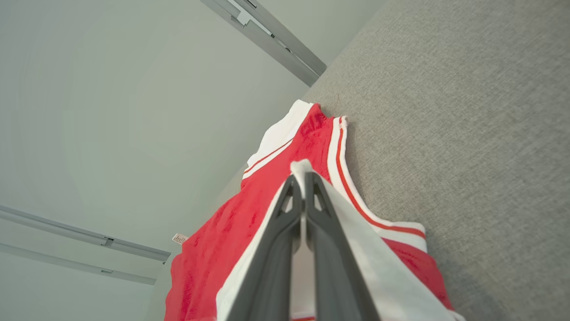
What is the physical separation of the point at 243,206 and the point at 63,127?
0.694 meters

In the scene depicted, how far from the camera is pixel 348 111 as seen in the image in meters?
0.248

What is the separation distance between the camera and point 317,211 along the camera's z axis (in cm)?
8.3

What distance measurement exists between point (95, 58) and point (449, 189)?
0.760m

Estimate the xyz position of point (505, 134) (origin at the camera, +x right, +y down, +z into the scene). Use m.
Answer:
(0.122, -0.014, 0.127)

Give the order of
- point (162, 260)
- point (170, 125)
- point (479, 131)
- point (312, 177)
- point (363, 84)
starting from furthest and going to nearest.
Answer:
1. point (162, 260)
2. point (170, 125)
3. point (363, 84)
4. point (479, 131)
5. point (312, 177)

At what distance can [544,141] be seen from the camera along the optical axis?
112 millimetres

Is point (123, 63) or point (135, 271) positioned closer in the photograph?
point (123, 63)

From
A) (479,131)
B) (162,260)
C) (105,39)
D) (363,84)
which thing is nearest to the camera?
(479,131)

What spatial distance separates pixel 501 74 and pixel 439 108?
3.9cm

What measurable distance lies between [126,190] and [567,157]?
1.021m

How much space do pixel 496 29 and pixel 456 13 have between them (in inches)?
1.94

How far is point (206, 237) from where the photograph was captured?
0.370 metres

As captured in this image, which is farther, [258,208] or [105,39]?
[105,39]

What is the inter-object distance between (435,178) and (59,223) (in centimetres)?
123.0

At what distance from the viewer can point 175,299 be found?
0.363 m

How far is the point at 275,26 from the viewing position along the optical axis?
1.924ft

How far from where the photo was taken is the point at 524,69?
0.433ft

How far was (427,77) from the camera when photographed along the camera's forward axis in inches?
7.35

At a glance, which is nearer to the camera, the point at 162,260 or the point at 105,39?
the point at 105,39

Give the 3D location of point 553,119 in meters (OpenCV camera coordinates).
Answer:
(0.136, -0.021, 0.112)

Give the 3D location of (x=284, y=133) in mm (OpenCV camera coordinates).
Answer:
(-1, -38, 345)

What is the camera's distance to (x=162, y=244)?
1069 millimetres
